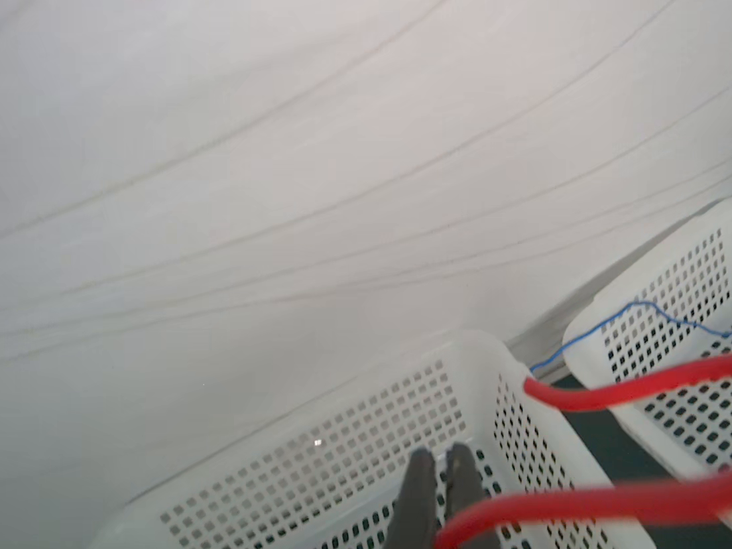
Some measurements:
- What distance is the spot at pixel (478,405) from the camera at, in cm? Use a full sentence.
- The estimated depth of the spot at pixel (478,405) from the camera is 40.7 centimetres.
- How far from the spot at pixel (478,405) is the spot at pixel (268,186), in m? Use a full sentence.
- Measured point to point, the spot at pixel (268,186) and the spot at pixel (478,405) are 0.260 metres apart.
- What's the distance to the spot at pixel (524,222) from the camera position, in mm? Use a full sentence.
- From the lens, the spot at pixel (524,222) is about 349 millimetres away.
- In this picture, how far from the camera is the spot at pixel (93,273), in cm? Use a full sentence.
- Along the camera's viewing axis, the spot at pixel (93,273) is 29.0 centimetres out.
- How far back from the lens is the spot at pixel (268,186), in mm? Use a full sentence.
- The distance from the camera to the spot at pixel (268,186) is 284 millimetres.
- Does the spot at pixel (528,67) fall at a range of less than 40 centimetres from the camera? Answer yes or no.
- yes
